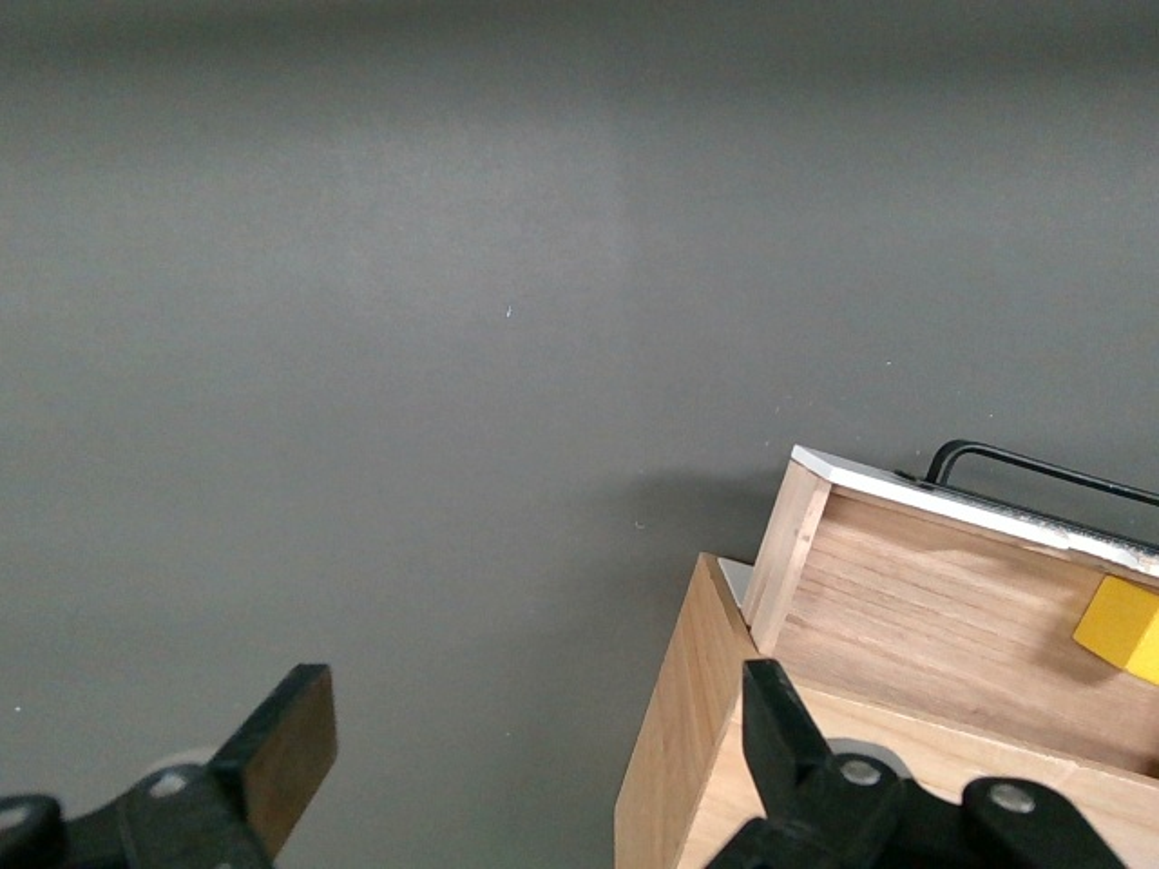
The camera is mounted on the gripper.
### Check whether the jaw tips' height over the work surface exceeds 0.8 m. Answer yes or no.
no

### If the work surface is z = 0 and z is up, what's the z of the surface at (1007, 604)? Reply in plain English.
It's 0.124 m up.

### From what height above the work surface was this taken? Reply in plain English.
It's 0.574 m up.

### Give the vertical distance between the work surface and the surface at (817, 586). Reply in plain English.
Its height is 0.124 m.

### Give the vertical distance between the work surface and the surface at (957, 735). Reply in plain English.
It's 0.215 m up.

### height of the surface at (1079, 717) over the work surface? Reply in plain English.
Its height is 0.124 m.

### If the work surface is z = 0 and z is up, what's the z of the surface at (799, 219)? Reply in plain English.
It's 0.000 m up.

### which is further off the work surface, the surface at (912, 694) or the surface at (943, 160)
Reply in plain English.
The surface at (912, 694) is higher.

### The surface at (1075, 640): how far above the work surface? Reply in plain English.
It's 0.124 m up.

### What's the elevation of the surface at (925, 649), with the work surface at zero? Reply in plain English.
Its height is 0.126 m.

